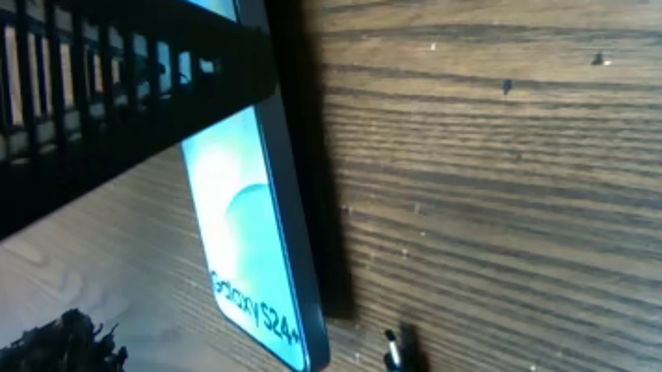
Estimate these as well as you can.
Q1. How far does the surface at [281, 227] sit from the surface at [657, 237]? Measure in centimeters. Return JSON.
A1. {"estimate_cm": 9.2}

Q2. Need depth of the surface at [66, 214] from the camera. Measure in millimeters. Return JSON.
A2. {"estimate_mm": 372}

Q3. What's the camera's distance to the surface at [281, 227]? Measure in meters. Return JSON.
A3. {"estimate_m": 0.163}

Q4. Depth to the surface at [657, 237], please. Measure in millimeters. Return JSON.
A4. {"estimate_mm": 106}

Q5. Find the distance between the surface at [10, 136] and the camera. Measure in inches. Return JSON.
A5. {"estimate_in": 4.6}

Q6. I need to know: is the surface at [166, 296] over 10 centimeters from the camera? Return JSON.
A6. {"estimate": true}

